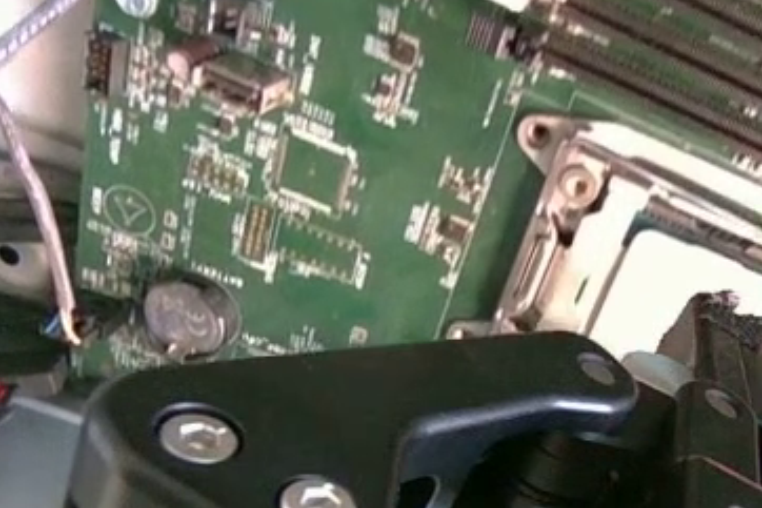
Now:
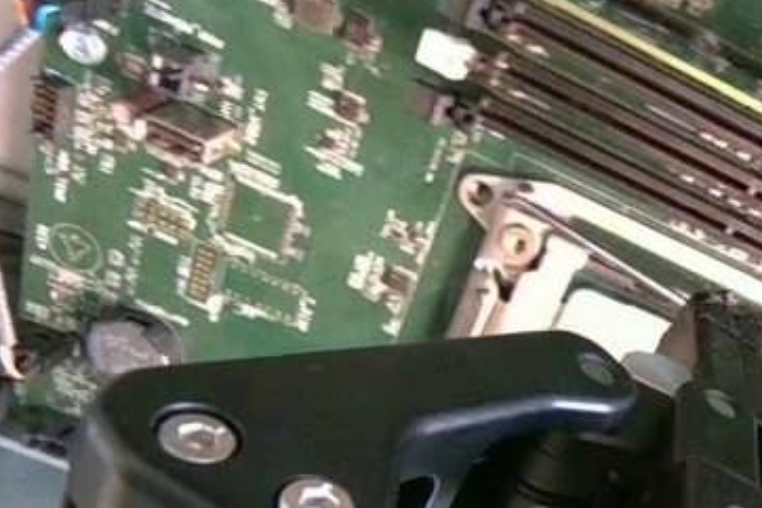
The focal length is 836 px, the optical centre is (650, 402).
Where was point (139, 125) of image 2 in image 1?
[196, 74]
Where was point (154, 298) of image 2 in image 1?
[209, 259]
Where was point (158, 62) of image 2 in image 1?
[214, 8]
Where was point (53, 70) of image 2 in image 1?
[106, 25]
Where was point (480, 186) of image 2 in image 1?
[538, 128]
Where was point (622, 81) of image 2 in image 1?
[685, 10]
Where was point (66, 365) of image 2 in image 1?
[122, 333]
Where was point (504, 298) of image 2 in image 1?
[564, 244]
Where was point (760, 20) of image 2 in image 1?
out of view
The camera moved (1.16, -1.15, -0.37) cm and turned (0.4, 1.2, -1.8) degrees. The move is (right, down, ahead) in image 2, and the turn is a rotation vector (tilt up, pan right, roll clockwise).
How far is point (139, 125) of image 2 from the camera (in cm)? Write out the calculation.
In image 1: (196, 74)
Lens distortion: small
Corrected for the turn = (196, 74) rotated by (-0.4, -1.2, 1.8) degrees = (185, 62)
Parallax in y = 62 - 125 = -63 px
Pixels from centre = 62 - 402 = -340 px
Depth = (focal length · move down - pixels from centre · move ahead) / parallax = (836 · (-1.15) - (-340) · (-0.37)) / (-63) = (-961.4 - 125.8) / (-63) = -1087.2 / (-63) = 17.3 cm
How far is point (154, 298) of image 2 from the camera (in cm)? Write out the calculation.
In image 1: (209, 259)
Lens distortion: small
Corrected for the turn = (209, 259) rotated by (-0.4, -1.2, 1.8) degrees = (192, 249)
Parallax in y = 249 - 298 = -49 px
Pixels from centre = 249 - 402 = -153 px
Depth = (focal length · move down - pixels from centre · move ahead) / parallax = (836 · (-1.15) - (-153) · (-0.37)) / (-49) = (-961.4 - 56.61) / (-49) = -1018.01 / (-49) = 20.8 cm
